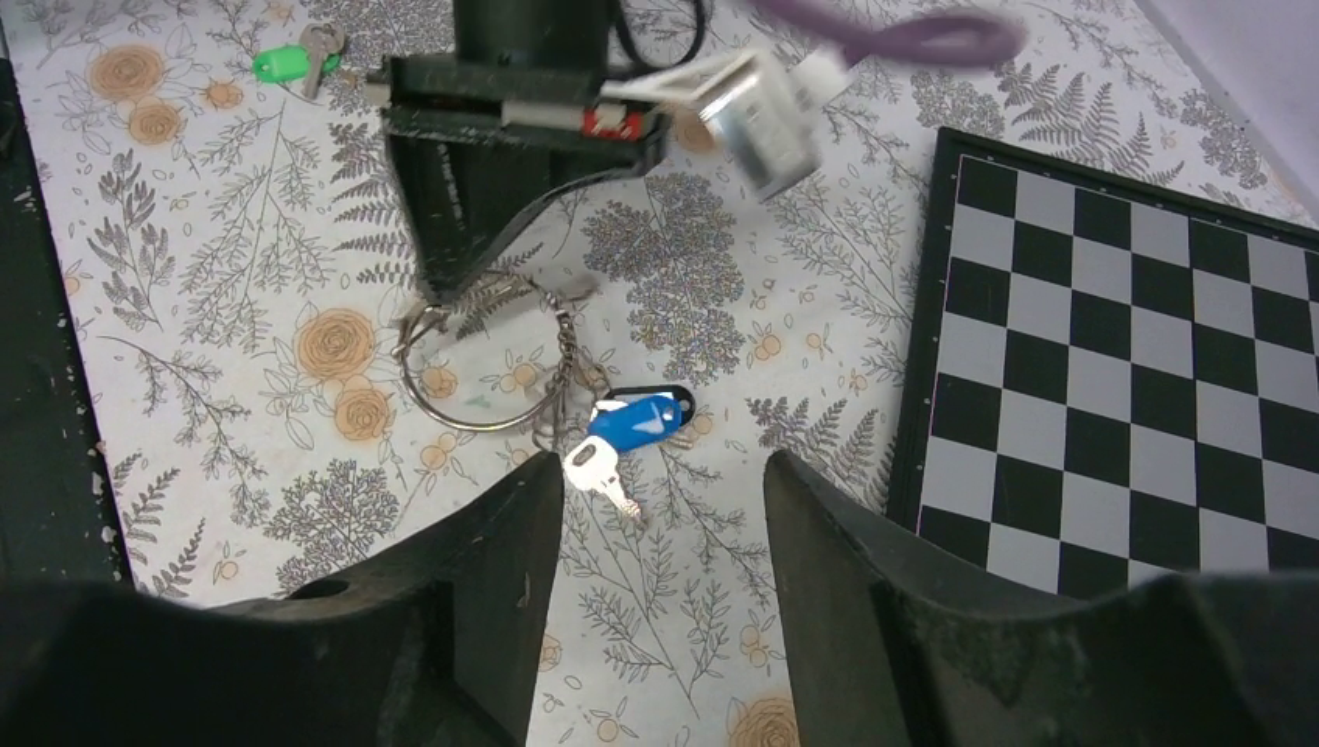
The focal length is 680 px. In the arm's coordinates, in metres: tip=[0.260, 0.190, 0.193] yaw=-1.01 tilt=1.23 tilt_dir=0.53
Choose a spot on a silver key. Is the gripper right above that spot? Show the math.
Silver key: at (593, 459)
Where the gripper would land: (629, 552)
Gap right in the picture ≈ -0.019 m
Gap up in the picture ≈ 0.043 m
Picture right, in the arm's axes = (cos(yaw), sin(yaw)) = (cos(-1.01), sin(-1.01)) = (0.532, -0.847)
Picture up, in the arm's axes = (-sin(yaw), cos(yaw)) = (0.847, 0.532)
Move = gap right × picture right + gap up × picture up = -0.019 × (0.532, -0.847) + 0.043 × (0.847, 0.532) = (0.026, 0.039) m
New position = tip + move = (0.260, 0.190) + (0.026, 0.039) = (0.286, 0.229) m
Distance to move = √(0.026² + 0.039²) = 0.047 m
Lined up (within 0.02 m)? 0.047 ≥ 0.02, so no
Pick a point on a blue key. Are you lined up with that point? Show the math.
Blue key: at (633, 427)
Where the gripper would land: (629, 552)
Gap right in the picture ≈ 0.000 m
Gap up in the picture ≈ 0.058 m
Picture right, in the arm's axes = (cos(yaw), sin(yaw)) = (cos(-1.01), sin(-1.01)) = (0.532, -0.847)
Picture up, in the arm's axes = (-sin(yaw), cos(yaw)) = (0.847, 0.532)
Move = gap right × picture right + gap up × picture up = 0.000 × (0.532, -0.847) + 0.058 × (0.847, 0.532) = (0.049, 0.031) m
New position = tip + move = (0.260, 0.190) + (0.049, 0.031) = (0.309, 0.221) m
Distance to move = √(0.049² + 0.031²) = 0.058 m
Lined up (within 0.02 m)? 0.058 ≥ 0.02, so no
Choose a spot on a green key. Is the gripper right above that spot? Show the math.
Green key: at (282, 66)
Where the gripper would land: (629, 552)
Gap right in the picture ≈ -0.211 m
Gap up in the picture ≈ 0.275 m
Picture right, in the arm's axes = (cos(yaw), sin(yaw)) = (cos(-1.01), sin(-1.01)) = (0.532, -0.847)
Picture up, in the arm's axes = (-sin(yaw), cos(yaw)) = (0.847, 0.532)
Move = gap right × picture right + gap up × picture up = -0.211 × (0.532, -0.847) + 0.275 × (0.847, 0.532) = (0.121, 0.325) m
New position = tip + move = (0.260, 0.190) + (0.121, 0.325) = (0.381, 0.515) m
Distance to move = √(0.121² + 0.325²) = 0.347 m
Lined up (within 0.02 m)? 0.347 ≥ 0.02, so no
